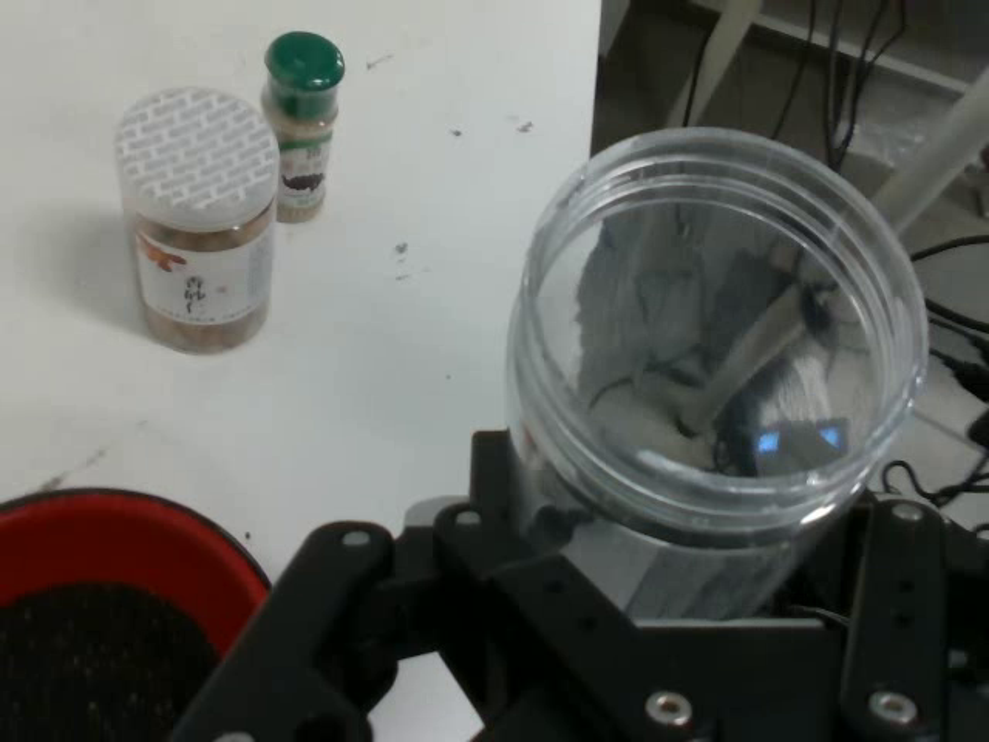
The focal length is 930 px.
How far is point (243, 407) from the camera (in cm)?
46.1
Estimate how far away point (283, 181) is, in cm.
48.8
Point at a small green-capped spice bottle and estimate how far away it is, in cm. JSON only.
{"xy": [303, 62], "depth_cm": 43.9}
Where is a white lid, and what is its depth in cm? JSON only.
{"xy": [197, 153], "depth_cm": 38.1}
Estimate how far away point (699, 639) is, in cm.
11.7
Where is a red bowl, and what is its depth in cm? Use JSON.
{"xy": [146, 541], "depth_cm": 37.5}
